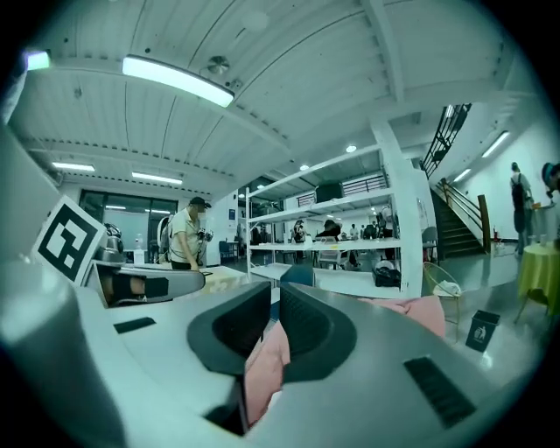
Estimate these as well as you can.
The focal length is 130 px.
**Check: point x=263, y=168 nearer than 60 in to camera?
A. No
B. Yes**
A.

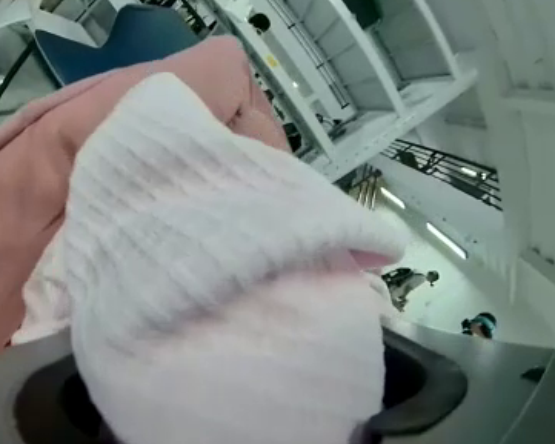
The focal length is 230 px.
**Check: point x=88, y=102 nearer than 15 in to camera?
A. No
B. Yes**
B.

